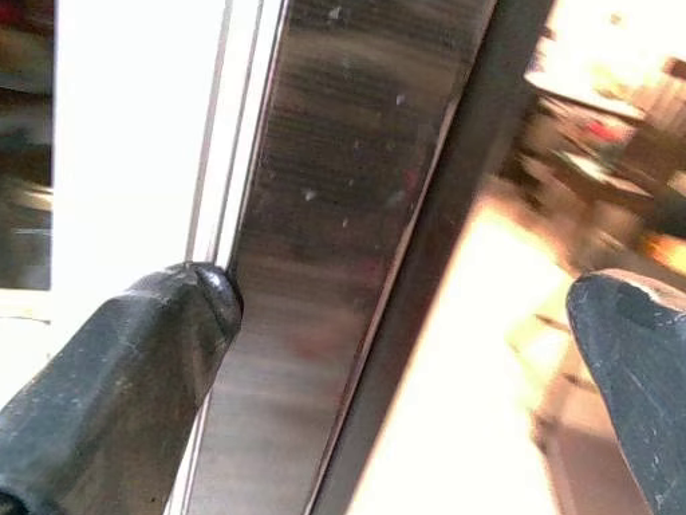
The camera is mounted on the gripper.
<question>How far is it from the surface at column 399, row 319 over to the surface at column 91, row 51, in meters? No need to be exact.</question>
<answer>0.07 m</answer>
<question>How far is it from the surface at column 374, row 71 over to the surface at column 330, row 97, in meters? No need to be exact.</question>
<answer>0.01 m</answer>
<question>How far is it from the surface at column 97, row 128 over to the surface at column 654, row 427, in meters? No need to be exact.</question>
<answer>0.10 m</answer>
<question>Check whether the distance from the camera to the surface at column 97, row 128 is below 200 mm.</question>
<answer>Yes</answer>
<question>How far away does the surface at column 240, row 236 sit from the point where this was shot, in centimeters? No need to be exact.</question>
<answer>10 cm</answer>
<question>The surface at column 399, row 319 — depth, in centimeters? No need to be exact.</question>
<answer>11 cm</answer>
